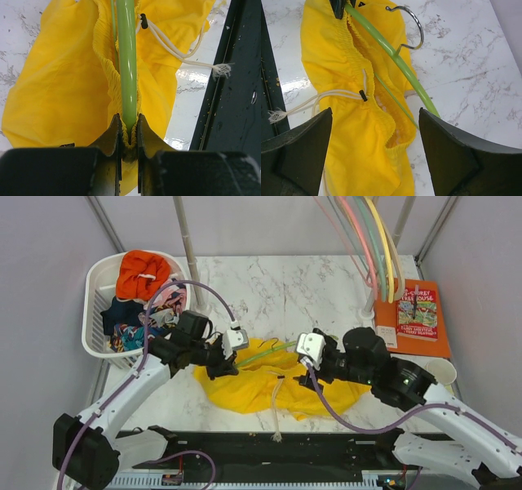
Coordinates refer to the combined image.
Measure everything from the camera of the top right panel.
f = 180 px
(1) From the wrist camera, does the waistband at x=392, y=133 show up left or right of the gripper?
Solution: right
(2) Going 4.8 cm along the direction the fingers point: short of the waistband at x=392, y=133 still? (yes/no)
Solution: yes
